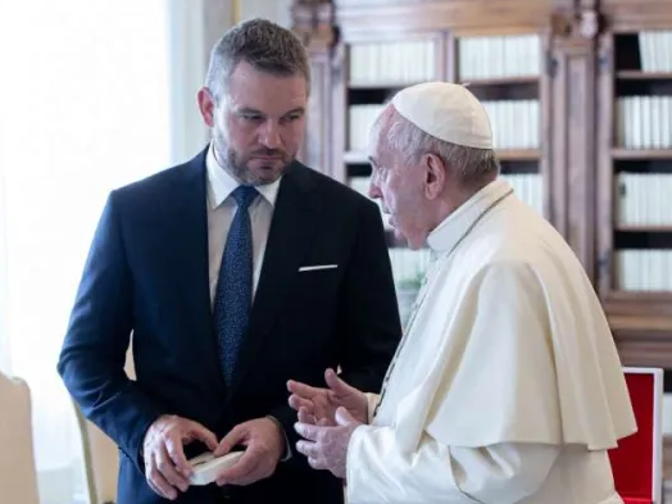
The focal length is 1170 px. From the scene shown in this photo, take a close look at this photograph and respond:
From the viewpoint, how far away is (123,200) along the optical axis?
6.99ft

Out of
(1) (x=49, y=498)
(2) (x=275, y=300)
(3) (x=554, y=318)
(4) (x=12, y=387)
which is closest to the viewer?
(3) (x=554, y=318)

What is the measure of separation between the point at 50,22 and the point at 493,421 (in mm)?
4303

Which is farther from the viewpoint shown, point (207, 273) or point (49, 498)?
point (49, 498)

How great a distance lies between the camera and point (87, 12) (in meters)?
5.63

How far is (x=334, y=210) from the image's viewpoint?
7.09 ft

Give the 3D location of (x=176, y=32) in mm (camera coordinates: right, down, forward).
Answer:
(-842, -1156, 6117)

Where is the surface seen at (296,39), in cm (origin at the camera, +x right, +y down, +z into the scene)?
(-7, -38, 208)

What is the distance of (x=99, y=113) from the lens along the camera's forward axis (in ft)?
18.8

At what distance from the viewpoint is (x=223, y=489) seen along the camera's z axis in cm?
205

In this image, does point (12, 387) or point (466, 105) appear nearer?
point (466, 105)

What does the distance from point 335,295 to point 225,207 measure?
26 cm

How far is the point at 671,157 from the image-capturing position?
616 centimetres

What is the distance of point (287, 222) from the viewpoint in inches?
83.4

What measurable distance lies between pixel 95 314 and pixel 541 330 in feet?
2.73

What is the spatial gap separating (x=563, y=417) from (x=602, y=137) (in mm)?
4723

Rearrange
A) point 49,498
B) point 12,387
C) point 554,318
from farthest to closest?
point 49,498 → point 12,387 → point 554,318

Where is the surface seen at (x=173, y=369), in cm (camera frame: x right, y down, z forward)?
(-29, 21, 205)

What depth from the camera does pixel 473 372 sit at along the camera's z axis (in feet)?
5.54

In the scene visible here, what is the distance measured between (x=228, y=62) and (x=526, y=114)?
4443mm

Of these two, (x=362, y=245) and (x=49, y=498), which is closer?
(x=362, y=245)

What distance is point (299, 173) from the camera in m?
2.17

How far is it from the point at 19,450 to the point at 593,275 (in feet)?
13.3
